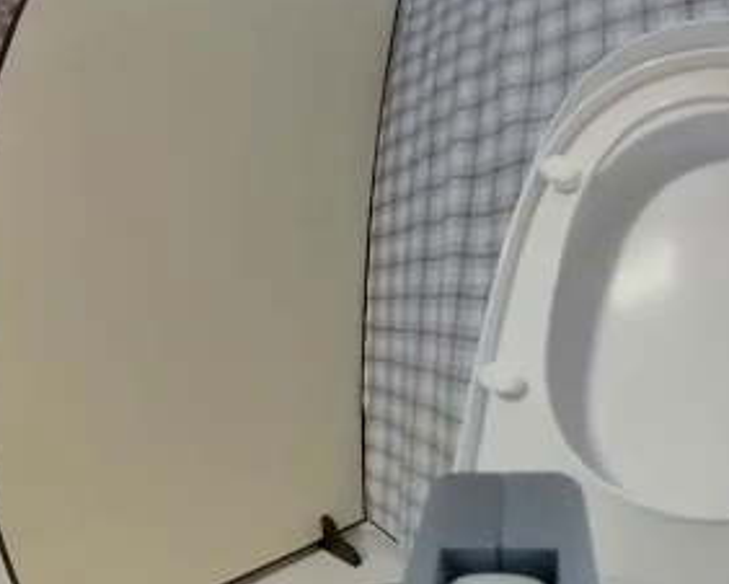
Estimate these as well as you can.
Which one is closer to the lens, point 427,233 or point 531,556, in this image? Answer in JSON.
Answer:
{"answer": "point 531,556"}
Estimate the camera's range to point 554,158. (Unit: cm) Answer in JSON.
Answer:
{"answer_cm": 31.3}
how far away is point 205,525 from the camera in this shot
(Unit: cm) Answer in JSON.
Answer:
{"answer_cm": 78.3}
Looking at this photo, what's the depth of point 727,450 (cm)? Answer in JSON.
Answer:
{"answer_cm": 17.2}
